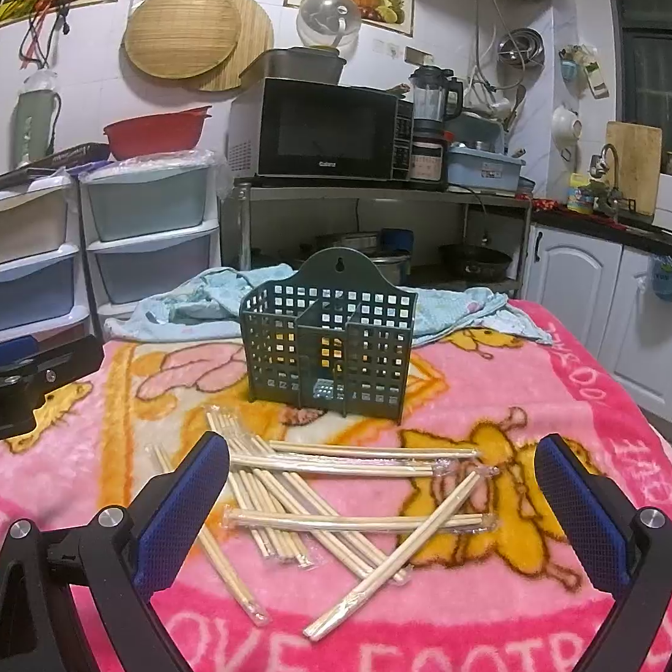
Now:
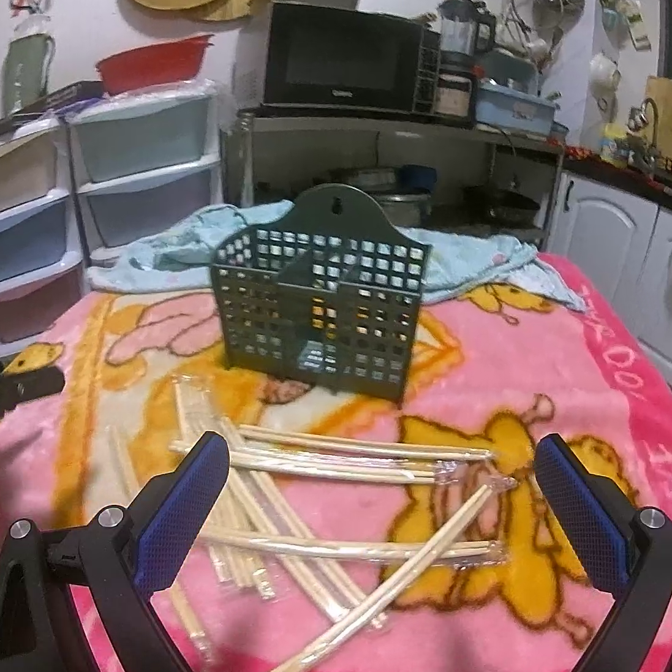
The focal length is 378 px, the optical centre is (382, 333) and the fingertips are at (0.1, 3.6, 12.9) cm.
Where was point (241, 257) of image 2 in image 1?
[261, 308]
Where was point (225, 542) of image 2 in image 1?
[266, 524]
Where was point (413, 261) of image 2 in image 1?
[403, 307]
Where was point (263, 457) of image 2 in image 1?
[291, 461]
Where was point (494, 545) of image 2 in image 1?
[486, 516]
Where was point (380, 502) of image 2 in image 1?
[389, 491]
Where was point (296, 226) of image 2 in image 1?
[307, 282]
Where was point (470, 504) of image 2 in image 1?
[462, 486]
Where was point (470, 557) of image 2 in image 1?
[468, 526]
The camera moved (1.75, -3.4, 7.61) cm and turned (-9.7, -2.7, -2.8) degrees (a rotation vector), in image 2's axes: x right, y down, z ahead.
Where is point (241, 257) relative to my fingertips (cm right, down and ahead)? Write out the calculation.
Match in image 1: (261, 308)
Lens distortion: too large to triangulate
Depth by eye ≈ 32.9 cm
Right of the camera ≈ -13.1 cm
Down from the camera ≈ -7.1 cm
From the fingertips = (right, down, depth) - fingertips = (-13.1, -7.1, 32.9) - (0.1, 3.6, 12.9) = (-13.2, -10.7, 20.0) cm
Between the fingers? no
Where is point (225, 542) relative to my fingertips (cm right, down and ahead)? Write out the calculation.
Match in image 1: (266, 524)
Lens distortion: too large to triangulate
Depth by eye ≈ 19.1 cm
Right of the camera ≈ -9.6 cm
Down from the camera ≈ 12.8 cm
From the fingertips = (right, down, depth) - fingertips = (-9.6, 12.8, 19.1) - (0.1, 3.6, 12.9) = (-9.7, 9.2, 6.2) cm
Between the fingers? no
